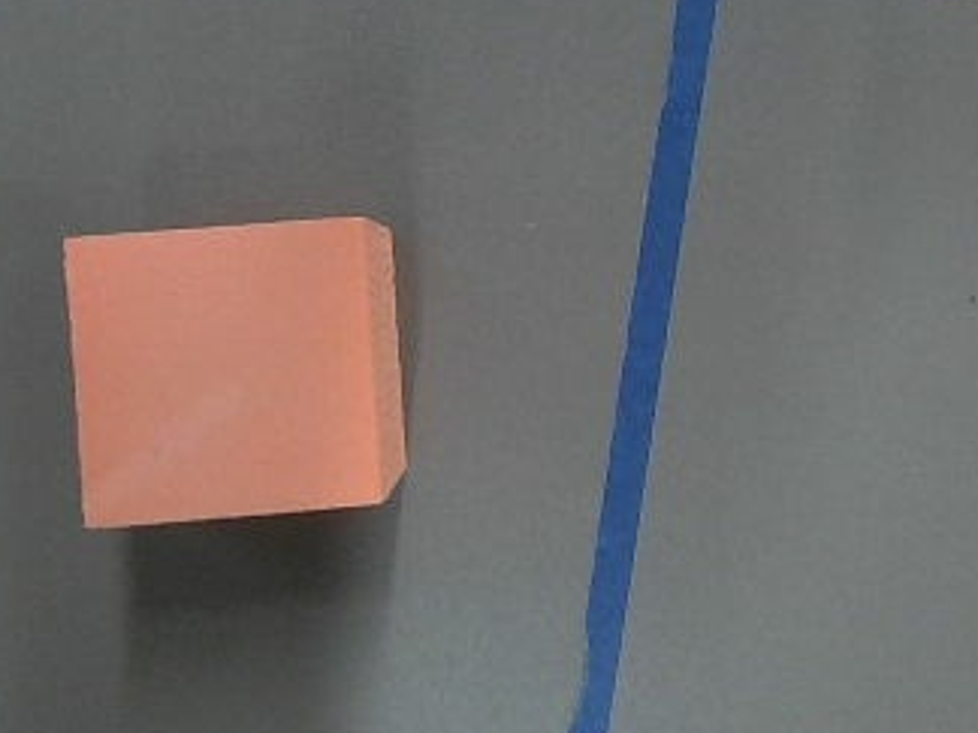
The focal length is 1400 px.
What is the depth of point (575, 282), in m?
0.356
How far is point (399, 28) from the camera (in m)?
0.352
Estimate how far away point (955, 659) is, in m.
0.363
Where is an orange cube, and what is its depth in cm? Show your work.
Pixel: (233, 372)
Edges: (227, 228), (249, 516)
Apparent size = sqrt((249 - 227)^2 + (516 - 228)^2) = 289 px
Physical size: about 6.0 cm
Depth = focal length * physical size / apparent size = 1400 * 6.0 / 289 = 29.1 cm
